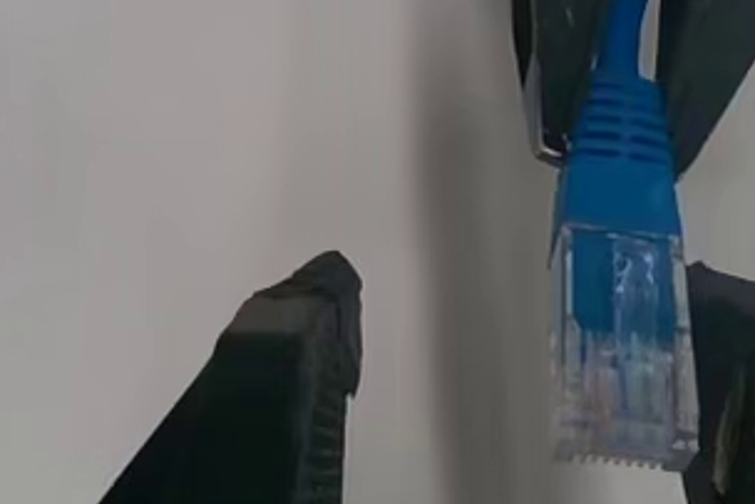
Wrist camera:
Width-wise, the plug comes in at 1.1 cm.
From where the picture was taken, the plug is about 7.7 cm away.
